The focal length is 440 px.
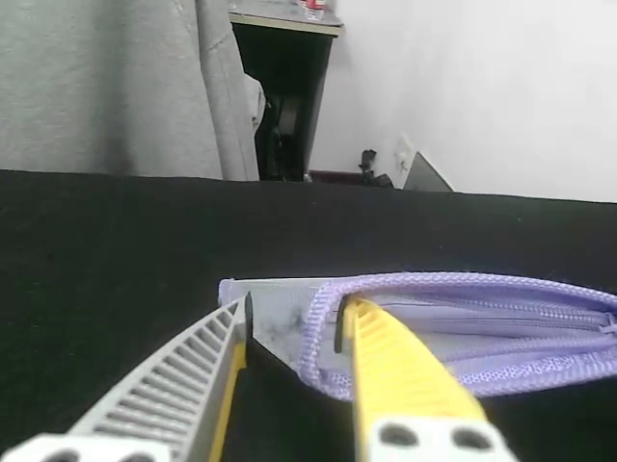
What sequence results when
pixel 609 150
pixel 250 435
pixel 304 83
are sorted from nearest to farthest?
pixel 250 435
pixel 609 150
pixel 304 83

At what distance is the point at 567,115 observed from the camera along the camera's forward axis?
3.238ft

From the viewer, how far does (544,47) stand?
3.501ft

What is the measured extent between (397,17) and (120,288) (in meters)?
1.75

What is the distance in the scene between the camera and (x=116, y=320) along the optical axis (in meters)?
0.31

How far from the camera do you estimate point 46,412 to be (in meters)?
0.25

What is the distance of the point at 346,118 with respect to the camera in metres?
2.12

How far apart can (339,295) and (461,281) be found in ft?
0.15

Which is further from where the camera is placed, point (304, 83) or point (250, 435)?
point (304, 83)

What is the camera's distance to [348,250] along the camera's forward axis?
1.363 ft

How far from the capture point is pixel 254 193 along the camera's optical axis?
1.556 feet

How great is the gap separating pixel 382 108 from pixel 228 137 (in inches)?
57.16

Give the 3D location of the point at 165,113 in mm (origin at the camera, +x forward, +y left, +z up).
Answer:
(542, 163, 139)

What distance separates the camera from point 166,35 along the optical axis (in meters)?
0.49

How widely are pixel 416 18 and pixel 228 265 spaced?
1.61 meters

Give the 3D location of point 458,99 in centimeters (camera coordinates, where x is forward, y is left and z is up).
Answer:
(143.0, -52.1, 41.0)

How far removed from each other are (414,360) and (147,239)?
0.33 m

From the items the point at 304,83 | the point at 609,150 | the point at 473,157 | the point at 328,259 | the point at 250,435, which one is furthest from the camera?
the point at 304,83

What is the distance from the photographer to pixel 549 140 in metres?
1.04

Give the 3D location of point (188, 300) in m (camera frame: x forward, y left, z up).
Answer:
(0.333, 0.083, -0.057)

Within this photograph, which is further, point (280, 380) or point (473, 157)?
point (473, 157)

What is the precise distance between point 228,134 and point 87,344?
0.40 meters

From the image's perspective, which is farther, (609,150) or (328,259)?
(609,150)
